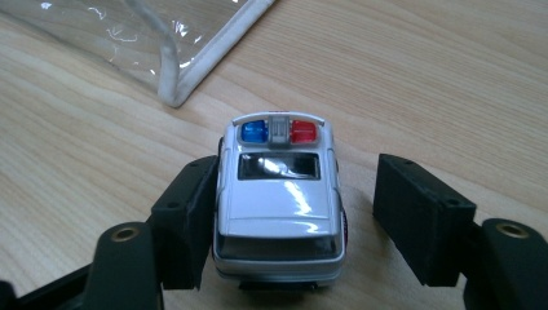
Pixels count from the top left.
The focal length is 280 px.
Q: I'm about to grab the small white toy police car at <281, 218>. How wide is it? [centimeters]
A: Best guess: 3.4 centimeters.
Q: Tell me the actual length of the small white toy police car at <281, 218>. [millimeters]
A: 48 millimeters, roughly.
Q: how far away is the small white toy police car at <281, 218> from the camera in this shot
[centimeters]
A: The camera is 7.3 centimeters from the small white toy police car at <281, 218>.
